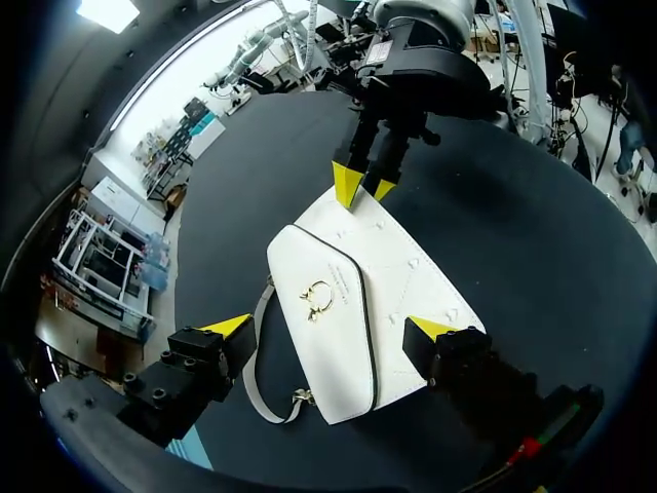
In this image, the depth of the small gold clasp at 316,298 is roughly 179 millimeters.
Seen from the camera, the spot at 329,256 lies at a depth of 191 millimeters.
The spot at 299,225 appears at a camera distance of 243 millimeters.
Ranking the pale strap at 252,383 and the spot at 310,367 by depth, the farther comes out as the pale strap at 252,383.
The spot at 172,144 lies at roughly 3810 millimeters from the camera.
The scene depth at the spot at 458,126 is 257 millimeters.
The distance from the spot at 329,256 to the pale strap at 252,383 is 194 millimeters.
A straight line from the small gold clasp at 316,298 to the spot at 458,126 would be 322 millimeters long.
